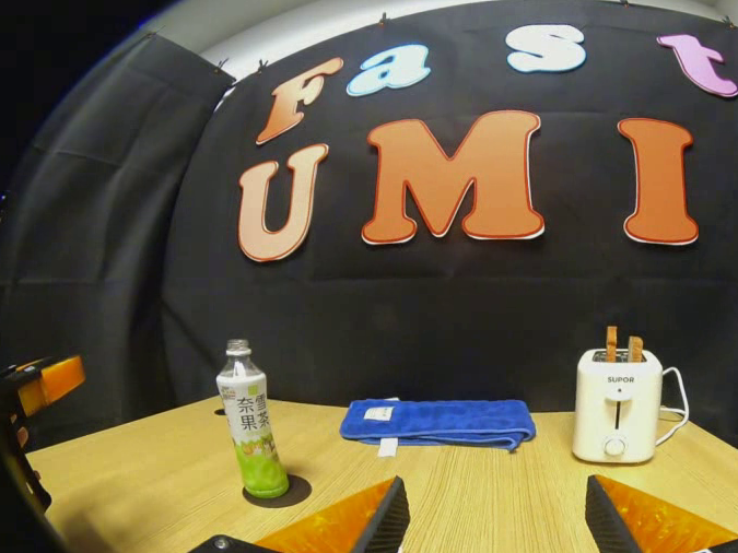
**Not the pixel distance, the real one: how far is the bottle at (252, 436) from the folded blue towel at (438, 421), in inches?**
14.1in

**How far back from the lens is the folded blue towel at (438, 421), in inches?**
22.3in

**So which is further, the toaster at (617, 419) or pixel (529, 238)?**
pixel (529, 238)

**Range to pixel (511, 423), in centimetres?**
51.4cm

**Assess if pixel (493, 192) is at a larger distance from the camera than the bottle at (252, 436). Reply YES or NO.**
YES

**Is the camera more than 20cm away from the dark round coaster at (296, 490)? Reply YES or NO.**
YES

